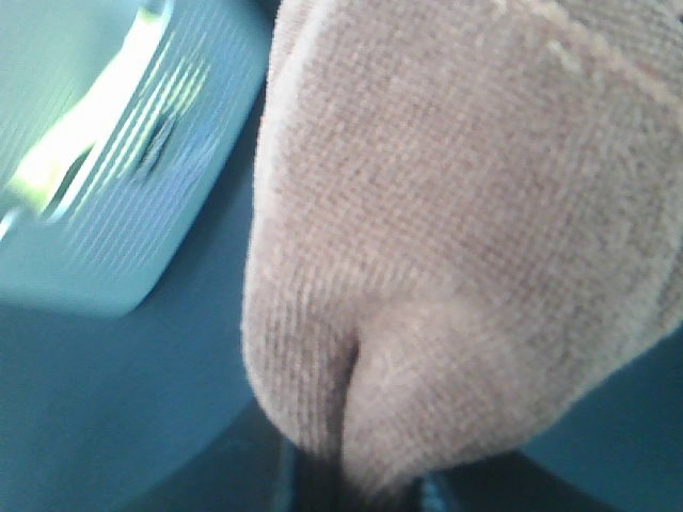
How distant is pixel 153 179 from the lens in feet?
1.806

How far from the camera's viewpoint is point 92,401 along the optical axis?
58.6 cm

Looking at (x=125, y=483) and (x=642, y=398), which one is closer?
(x=642, y=398)

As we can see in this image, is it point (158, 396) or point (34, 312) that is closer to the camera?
point (158, 396)

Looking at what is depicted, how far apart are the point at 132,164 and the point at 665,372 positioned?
490 mm

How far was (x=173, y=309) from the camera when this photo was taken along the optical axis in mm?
577

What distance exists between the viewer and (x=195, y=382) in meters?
0.540

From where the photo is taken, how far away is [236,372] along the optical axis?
0.527 metres

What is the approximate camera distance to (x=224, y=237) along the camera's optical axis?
57.7 cm

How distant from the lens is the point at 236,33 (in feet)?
1.809

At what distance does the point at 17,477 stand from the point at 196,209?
1.174 ft

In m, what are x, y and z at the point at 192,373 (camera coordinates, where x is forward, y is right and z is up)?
(0.545, -0.152, -0.139)

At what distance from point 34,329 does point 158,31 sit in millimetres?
393

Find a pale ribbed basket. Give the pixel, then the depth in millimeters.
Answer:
[97,204], 522 millimeters

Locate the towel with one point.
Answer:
(459, 213)

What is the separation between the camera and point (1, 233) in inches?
19.00

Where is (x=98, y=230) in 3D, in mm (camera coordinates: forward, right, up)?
(535, -242, 7)

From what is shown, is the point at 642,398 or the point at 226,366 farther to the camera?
the point at 226,366

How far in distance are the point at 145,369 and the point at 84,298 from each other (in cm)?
10.3
